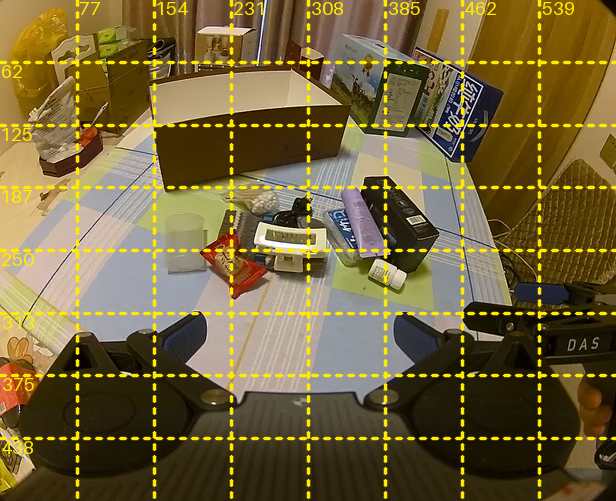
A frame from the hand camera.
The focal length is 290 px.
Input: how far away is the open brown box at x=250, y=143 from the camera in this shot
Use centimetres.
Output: approx. 43.4 centimetres
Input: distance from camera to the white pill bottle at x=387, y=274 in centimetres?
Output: approx. 35.0 centimetres
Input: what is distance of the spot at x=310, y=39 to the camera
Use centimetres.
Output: approx. 125.2 centimetres
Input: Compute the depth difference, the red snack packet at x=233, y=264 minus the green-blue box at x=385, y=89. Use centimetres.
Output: approx. -23.7 centimetres
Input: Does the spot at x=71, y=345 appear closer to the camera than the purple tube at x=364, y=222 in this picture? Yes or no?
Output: yes
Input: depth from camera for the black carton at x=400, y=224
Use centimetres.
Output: approx. 34.3 centimetres
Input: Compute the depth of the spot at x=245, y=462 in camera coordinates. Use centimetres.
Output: approx. 4.0 centimetres
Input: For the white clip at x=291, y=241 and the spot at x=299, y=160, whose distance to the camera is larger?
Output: the spot at x=299, y=160
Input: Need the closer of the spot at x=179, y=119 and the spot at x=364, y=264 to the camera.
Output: the spot at x=364, y=264
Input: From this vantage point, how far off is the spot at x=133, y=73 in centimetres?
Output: approx. 101.6 centimetres
